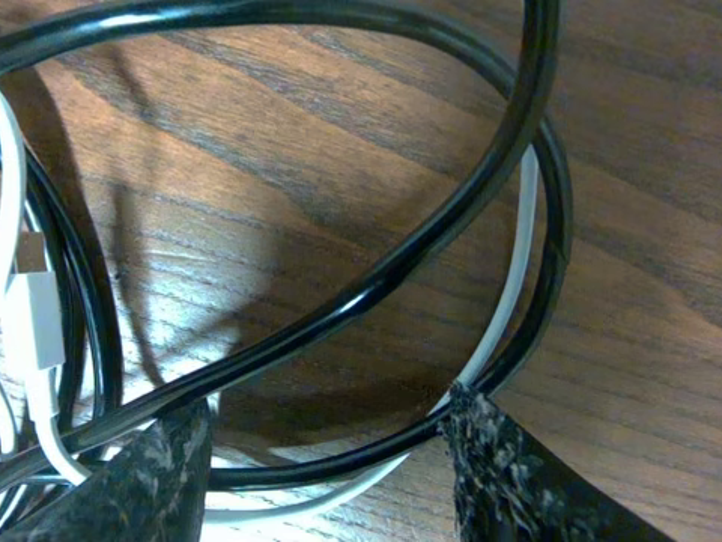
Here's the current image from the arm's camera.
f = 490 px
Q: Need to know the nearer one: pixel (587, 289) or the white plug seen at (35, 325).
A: Between pixel (587, 289) and the white plug seen at (35, 325), the one more in the foreground is the white plug seen at (35, 325).
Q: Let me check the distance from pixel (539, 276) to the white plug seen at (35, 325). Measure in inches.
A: The white plug seen at (35, 325) lies at a distance from pixel (539, 276) of about 4.0 in.
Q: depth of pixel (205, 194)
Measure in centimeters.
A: In this image, the depth of pixel (205, 194) is roughly 9.9 cm.
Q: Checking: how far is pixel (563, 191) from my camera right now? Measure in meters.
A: From where the picture was taken, pixel (563, 191) is about 0.103 m away.
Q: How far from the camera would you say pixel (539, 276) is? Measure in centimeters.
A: The depth of pixel (539, 276) is 10.6 cm.
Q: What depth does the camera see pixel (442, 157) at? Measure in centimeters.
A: From where the picture was taken, pixel (442, 157) is about 10.3 cm away.
